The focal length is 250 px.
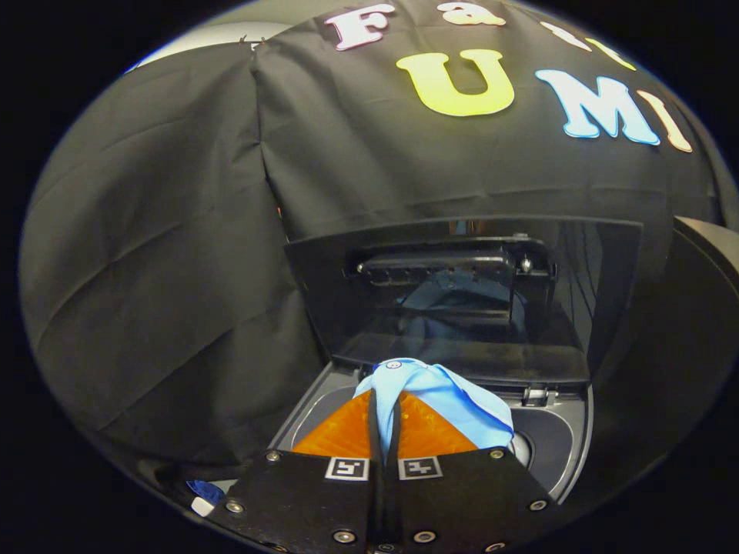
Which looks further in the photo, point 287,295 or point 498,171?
point 287,295

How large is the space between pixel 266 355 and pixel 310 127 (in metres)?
0.775

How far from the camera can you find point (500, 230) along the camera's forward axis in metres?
0.172

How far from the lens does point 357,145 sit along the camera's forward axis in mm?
625

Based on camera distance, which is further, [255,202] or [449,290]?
[255,202]

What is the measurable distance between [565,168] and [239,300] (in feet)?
3.242

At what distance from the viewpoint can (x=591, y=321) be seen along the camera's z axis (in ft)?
0.556

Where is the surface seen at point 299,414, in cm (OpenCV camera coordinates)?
(-10.8, 22.8, 30.8)

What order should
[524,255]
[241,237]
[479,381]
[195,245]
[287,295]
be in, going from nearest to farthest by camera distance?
[524,255], [479,381], [195,245], [241,237], [287,295]

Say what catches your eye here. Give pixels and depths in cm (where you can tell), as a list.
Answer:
- light blue garment (463, 408)
- open washing machine (560, 438): 16.8 cm

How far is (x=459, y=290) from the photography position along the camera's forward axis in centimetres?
22.1

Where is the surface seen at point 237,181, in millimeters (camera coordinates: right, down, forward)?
(-376, -310, 594)

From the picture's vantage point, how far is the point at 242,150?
0.588 m

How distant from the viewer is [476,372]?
0.268m

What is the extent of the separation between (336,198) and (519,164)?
0.528m

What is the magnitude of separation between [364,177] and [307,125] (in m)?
0.268

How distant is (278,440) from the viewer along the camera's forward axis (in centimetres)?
26.7

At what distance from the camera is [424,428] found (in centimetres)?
9.2
